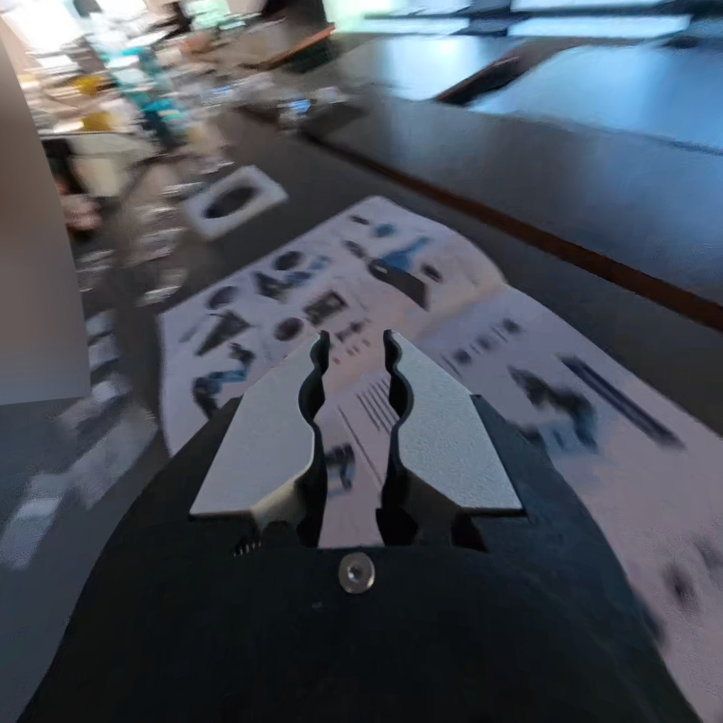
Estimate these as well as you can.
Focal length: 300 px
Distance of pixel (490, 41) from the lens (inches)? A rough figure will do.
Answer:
64 inches
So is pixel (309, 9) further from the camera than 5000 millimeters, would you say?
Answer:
no
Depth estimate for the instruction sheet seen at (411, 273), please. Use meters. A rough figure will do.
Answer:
0.26 meters
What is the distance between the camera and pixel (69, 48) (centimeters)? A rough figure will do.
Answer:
368 centimeters
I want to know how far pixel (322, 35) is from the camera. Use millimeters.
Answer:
2277 millimeters
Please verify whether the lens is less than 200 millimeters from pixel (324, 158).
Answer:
no
